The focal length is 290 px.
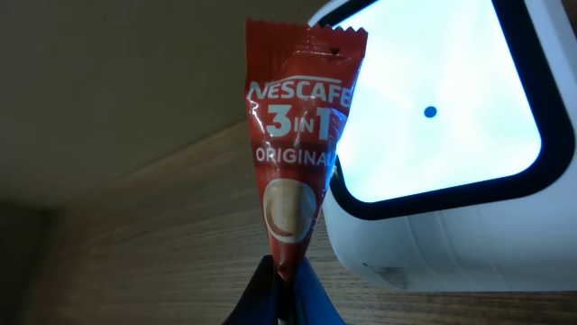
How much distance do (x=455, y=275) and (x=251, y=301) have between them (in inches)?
3.20

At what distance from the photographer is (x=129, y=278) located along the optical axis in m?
0.34

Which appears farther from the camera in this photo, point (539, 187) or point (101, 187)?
point (101, 187)

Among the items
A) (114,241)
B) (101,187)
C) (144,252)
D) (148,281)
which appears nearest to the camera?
(148,281)

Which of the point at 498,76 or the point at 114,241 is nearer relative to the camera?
the point at 498,76

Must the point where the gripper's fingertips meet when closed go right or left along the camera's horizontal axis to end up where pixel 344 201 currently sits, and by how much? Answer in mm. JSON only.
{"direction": "right", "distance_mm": 24}

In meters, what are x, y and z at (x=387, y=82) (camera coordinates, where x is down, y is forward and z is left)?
(-0.031, 0.115, -0.040)

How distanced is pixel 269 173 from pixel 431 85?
0.07 m

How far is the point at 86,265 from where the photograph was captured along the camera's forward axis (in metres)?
0.43

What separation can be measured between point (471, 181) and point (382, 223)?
0.03 meters

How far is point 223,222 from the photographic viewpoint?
10.56 inches

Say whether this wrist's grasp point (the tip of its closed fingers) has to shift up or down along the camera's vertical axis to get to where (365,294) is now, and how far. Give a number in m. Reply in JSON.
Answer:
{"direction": "down", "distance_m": 0.041}

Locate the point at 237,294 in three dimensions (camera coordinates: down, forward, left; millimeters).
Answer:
(104, 228, 38)

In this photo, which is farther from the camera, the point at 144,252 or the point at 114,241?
the point at 114,241

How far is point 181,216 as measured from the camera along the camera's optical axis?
31.6 cm

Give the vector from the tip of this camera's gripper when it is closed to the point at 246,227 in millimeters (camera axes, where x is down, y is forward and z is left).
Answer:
(21, 152, 33)

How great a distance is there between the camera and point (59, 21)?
0.647 ft

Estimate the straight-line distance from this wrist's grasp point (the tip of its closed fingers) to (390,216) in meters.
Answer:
0.04

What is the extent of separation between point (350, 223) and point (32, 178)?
1.908ft

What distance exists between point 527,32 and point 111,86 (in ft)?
0.94

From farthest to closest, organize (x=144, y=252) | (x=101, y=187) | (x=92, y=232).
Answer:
(x=101, y=187) → (x=92, y=232) → (x=144, y=252)

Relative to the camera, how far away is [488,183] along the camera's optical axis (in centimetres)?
9.1

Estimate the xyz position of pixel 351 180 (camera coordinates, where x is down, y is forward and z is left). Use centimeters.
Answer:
(0.7, 11.8, -2.6)

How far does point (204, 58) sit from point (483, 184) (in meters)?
0.20

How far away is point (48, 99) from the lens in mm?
282

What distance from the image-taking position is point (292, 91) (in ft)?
0.25

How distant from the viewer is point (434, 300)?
0.475 feet
